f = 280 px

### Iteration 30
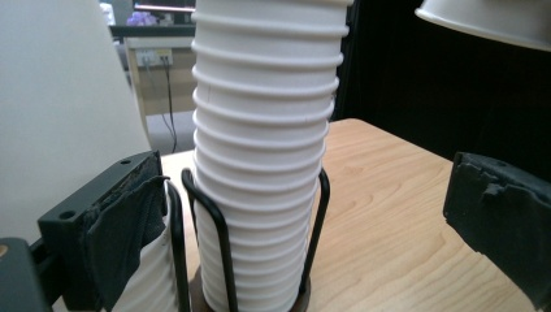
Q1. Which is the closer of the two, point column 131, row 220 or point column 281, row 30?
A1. point column 131, row 220

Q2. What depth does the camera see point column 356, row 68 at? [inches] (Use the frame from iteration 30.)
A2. roughly 61.9 in

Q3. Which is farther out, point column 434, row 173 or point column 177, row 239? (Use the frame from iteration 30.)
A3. point column 434, row 173


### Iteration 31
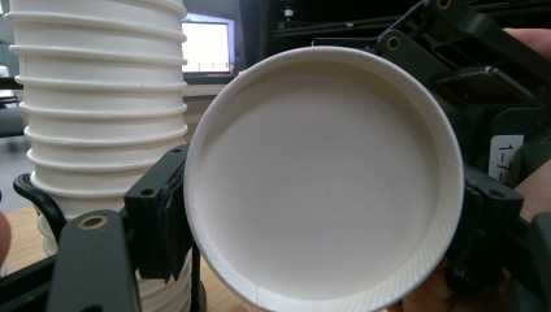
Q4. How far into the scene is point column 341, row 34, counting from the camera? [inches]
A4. roughly 50.2 in

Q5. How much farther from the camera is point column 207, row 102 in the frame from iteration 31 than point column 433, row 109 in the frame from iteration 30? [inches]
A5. 23.3 in


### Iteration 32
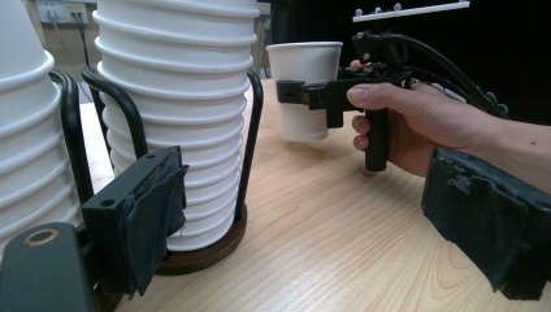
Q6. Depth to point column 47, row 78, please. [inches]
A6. roughly 4.6 in


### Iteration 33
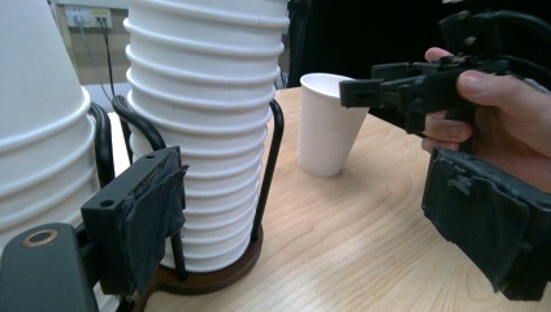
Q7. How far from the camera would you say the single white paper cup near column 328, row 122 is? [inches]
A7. roughly 12.2 in

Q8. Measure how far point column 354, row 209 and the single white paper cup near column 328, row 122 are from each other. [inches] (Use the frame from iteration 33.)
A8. roughly 3.9 in

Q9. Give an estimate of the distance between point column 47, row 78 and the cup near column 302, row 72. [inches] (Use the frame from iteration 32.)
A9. roughly 9.4 in

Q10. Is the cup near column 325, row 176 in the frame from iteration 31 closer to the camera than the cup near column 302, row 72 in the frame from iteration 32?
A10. yep

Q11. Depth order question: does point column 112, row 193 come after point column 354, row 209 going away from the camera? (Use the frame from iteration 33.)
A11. nope

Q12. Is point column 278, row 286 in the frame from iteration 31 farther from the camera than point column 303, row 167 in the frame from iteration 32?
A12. nope

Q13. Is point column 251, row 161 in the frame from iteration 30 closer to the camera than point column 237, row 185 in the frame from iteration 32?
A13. yep

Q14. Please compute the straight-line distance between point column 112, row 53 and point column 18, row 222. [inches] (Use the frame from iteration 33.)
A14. roughly 60.5 in

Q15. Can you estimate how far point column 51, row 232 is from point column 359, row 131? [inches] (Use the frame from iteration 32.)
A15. roughly 11.2 in

